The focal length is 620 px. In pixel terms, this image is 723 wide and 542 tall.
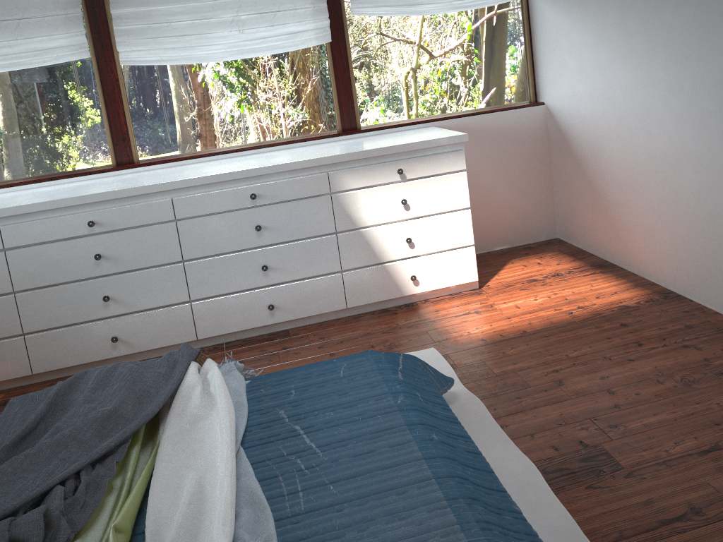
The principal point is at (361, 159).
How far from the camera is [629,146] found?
3.24 metres

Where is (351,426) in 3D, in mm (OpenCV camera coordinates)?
(-27, 766, 1764)

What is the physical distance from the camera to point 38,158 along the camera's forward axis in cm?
352

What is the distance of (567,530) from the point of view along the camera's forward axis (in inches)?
65.3

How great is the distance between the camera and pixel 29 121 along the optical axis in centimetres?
349

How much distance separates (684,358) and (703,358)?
7 cm

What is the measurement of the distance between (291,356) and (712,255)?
1990 millimetres

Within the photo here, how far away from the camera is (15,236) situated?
2.87 meters

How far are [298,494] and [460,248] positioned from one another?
79.6 inches

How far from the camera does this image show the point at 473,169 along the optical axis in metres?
3.97

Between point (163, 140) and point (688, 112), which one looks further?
point (163, 140)

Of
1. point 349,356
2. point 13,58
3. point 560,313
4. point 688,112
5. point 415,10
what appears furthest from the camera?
point 415,10

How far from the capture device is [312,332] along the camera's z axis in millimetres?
3162

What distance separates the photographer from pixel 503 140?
157 inches

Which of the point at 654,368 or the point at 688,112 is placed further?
the point at 688,112

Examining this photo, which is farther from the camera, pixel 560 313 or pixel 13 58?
pixel 13 58

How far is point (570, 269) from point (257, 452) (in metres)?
2.39

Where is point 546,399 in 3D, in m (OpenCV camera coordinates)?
(0.69, 0.90, 2.30)

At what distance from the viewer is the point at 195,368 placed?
6.59 ft

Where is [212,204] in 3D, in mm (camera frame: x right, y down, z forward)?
(-736, 223, 3051)

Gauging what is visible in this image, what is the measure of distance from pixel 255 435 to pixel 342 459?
12.0 inches

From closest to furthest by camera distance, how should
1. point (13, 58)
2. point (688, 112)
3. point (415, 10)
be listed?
point (688, 112) < point (13, 58) < point (415, 10)

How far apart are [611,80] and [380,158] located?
131 cm
